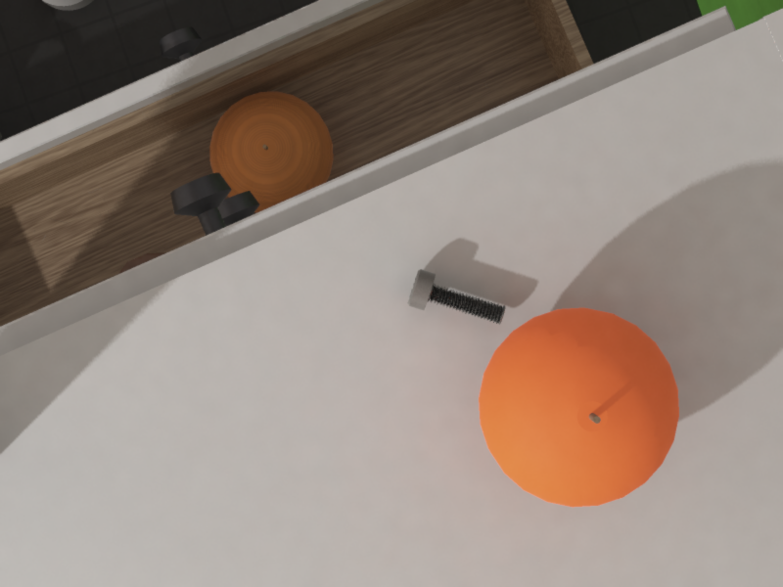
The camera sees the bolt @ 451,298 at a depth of 499 mm.
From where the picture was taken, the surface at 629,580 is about 511 mm away.
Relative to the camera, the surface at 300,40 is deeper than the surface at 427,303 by 284 mm.
